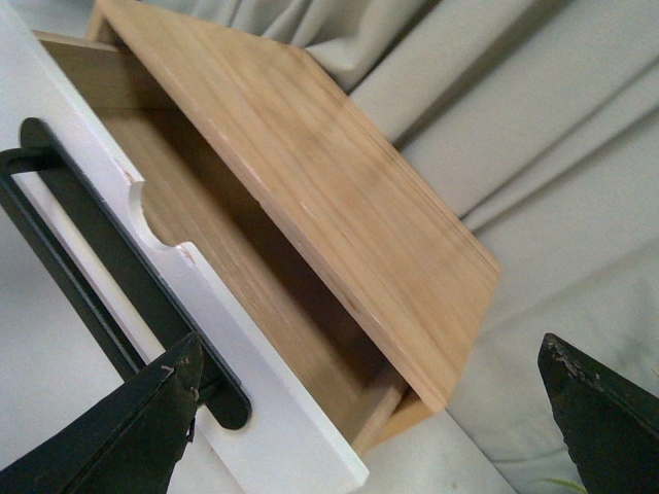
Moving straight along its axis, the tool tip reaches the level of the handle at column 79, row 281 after three inches.
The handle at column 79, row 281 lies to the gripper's left.
